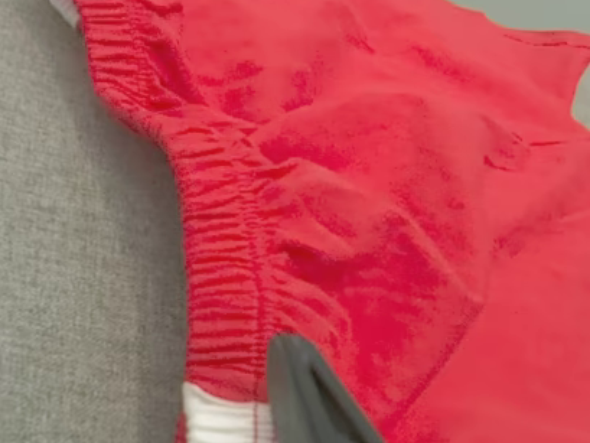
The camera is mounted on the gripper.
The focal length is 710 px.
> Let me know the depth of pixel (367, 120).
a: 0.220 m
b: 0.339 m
a: 0.220 m
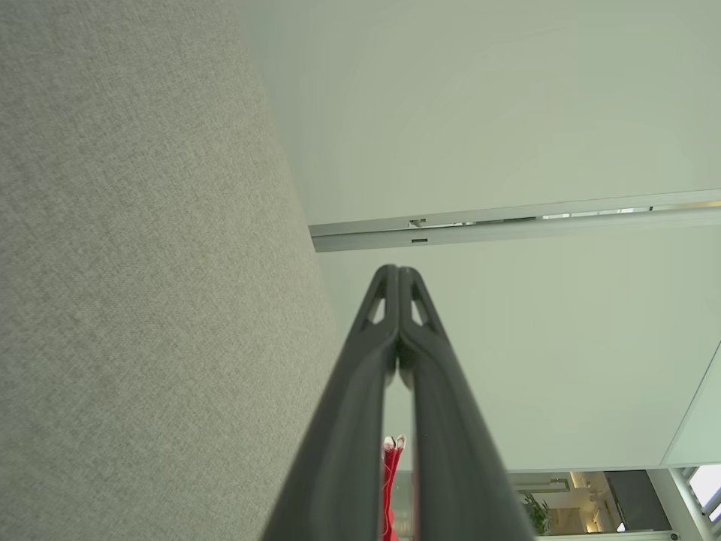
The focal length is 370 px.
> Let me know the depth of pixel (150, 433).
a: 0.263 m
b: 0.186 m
b: 0.186 m
